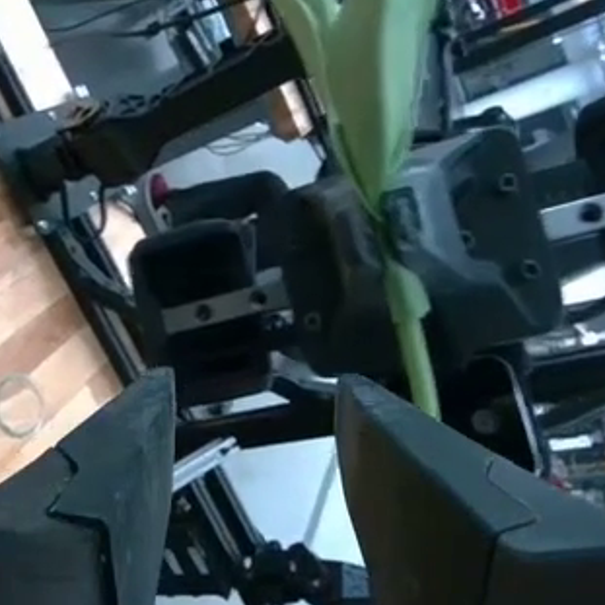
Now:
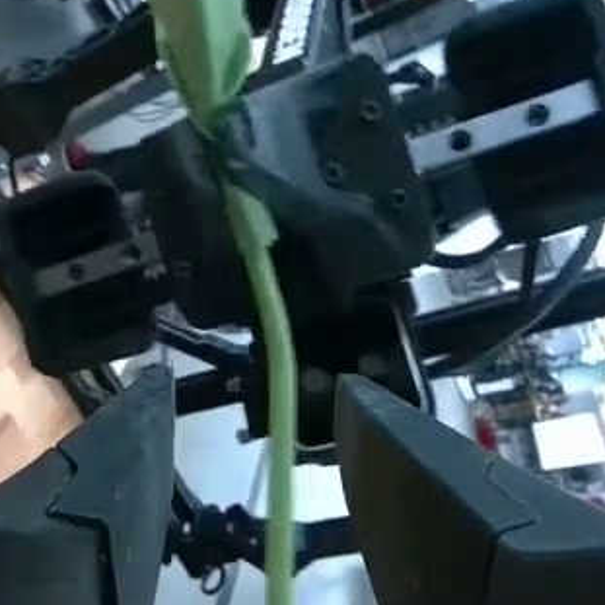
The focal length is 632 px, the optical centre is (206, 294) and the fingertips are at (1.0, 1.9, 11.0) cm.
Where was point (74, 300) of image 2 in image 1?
[194, 338]
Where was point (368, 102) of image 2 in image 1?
[507, 175]
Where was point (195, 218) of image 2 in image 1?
[338, 278]
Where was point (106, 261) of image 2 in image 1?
[233, 305]
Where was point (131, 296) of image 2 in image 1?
[249, 338]
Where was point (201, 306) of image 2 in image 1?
[329, 358]
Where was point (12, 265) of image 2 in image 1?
[141, 301]
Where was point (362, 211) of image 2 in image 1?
[492, 278]
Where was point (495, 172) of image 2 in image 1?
out of view
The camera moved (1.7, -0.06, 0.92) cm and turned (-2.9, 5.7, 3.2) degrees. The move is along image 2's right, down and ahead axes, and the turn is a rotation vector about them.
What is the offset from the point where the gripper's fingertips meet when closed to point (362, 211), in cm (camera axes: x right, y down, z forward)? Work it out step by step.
Match in image 1: (492, 278)
Lens distortion: small
Without the rotation = (492, 278) rotated by (2.9, -5.7, -3.2) degrees = (418, 233)
Shift in x = 418 - 362 = 56 px
Pixels from centre = 418 - 206 = 212 px
Depth = (focal length · move right - pixels from centre · move ahead) / shift = (632 · 1.7 - 212 · 0.92) / 56 = (1074.4 - 195.04) / 56 = 879.36 / 56 = 15.7 cm
Right of the camera = (x - centre x) · depth / focal length = (362 - 206) · 15.7 / 632 = 3.9 cm
Down from the camera = (y - centre y) · depth / focal length = (211 - 294) · 15.7 / 632 = -2.1 cm
Offset = (right, down, depth) - fingertips = (3.9, -2.1, 15.7) - (1.0, 1.9, 11.0) = (2.9, -4.0, 4.7) cm
Between the fingers? no
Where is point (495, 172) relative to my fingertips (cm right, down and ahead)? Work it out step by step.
Match in image 1: out of view, so can't triangulate
Depth ≈ 18.0 cm
Right of the camera = (x - centre x) · depth / focal length = (495 - 206) · 18.0 / 632 = 8.2 cm
Down from the camera = (y - centre y) · depth / focal length = (172 - 294) · 18.0 / 632 = -3.5 cm
Offset = (right, down, depth) - fingertips = (8.2, -3.5, 18.0) - (1.0, 1.9, 11.0) = (7.2, -5.4, 7.0) cm
Between the fingers? no
